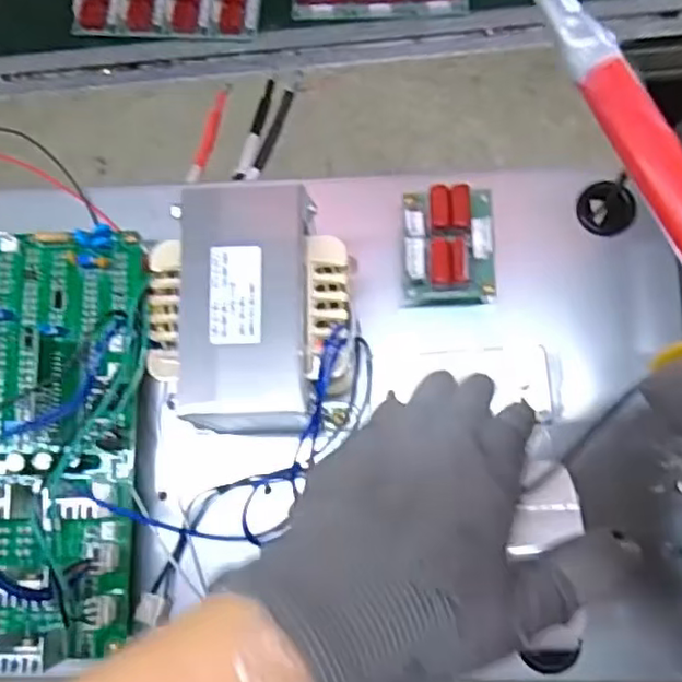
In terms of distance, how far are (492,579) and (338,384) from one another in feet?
0.450

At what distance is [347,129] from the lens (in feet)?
2.181

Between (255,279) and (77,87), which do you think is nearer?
(255,279)

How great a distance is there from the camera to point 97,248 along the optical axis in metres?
0.366

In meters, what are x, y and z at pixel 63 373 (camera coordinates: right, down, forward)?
(-0.138, 0.016, 0.354)

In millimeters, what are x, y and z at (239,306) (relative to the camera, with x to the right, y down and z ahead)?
(-41, -14, 291)

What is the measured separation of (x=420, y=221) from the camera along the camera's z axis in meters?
0.357

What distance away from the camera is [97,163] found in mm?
690

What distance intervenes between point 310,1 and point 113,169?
246 millimetres

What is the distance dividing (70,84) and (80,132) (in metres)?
0.056

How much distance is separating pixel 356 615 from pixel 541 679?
6.53 inches

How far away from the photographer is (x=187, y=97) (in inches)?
27.40

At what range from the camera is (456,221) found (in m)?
0.347

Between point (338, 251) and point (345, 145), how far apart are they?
1.241 ft

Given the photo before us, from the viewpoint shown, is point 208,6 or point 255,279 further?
point 208,6

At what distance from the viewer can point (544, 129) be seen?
65.4 cm

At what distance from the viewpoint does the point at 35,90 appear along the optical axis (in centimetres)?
71.3

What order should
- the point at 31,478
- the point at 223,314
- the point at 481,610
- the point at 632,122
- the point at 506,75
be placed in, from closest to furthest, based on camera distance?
the point at 632,122
the point at 481,610
the point at 223,314
the point at 31,478
the point at 506,75

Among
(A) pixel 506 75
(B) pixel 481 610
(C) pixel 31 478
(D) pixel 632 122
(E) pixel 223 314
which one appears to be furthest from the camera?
(A) pixel 506 75

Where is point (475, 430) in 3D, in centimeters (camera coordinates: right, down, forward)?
(5.4, 3.6, 28.3)

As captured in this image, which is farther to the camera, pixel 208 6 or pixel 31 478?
pixel 208 6

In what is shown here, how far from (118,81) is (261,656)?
0.647 meters

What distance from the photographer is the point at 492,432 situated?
0.282 metres
